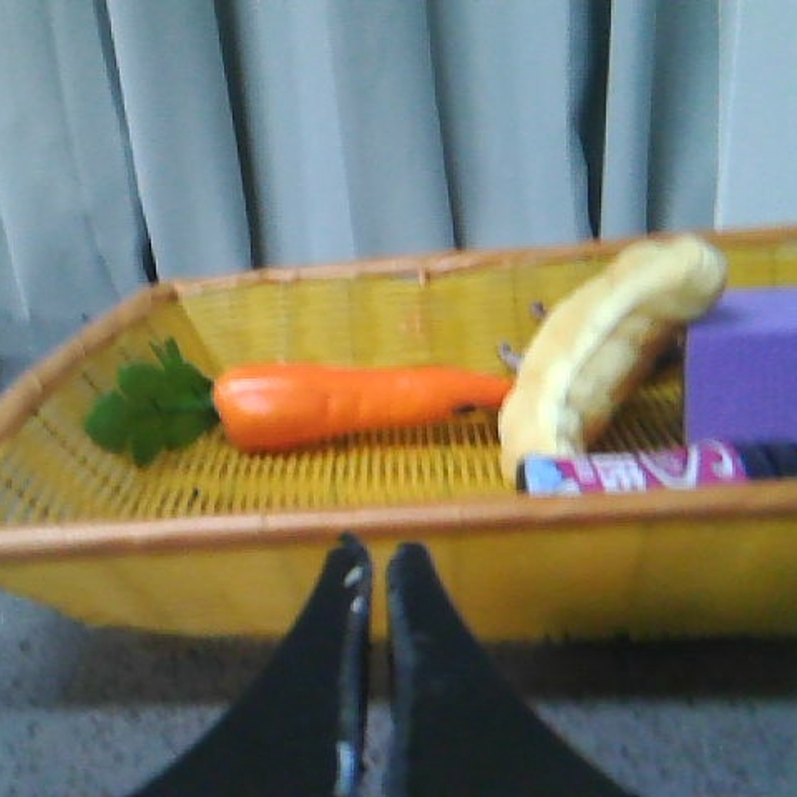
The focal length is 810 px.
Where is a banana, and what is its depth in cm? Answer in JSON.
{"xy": [601, 339], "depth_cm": 32.2}
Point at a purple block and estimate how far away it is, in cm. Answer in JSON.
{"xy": [774, 357], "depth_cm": 30.1}
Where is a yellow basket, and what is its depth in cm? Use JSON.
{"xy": [203, 543], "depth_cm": 19.8}
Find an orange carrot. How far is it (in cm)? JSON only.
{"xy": [281, 405], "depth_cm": 35.7}
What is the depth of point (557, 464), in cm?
24.2
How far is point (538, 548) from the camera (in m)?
0.196
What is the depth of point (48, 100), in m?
0.587
